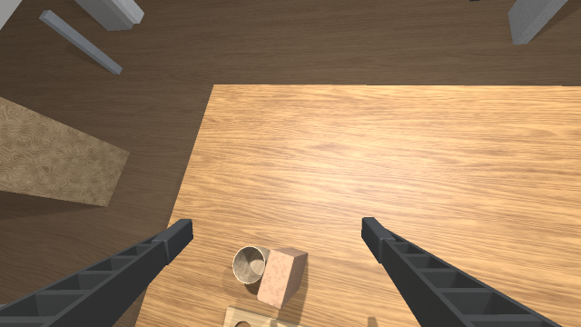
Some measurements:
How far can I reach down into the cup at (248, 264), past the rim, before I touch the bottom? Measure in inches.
2
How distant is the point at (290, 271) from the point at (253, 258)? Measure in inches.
6
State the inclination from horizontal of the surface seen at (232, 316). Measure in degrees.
0
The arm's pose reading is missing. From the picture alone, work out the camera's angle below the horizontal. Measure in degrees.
67
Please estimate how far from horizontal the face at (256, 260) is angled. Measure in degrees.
0
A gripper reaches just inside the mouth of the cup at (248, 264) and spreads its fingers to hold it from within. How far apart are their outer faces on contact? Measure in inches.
2
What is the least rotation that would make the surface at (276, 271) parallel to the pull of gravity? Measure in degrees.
90
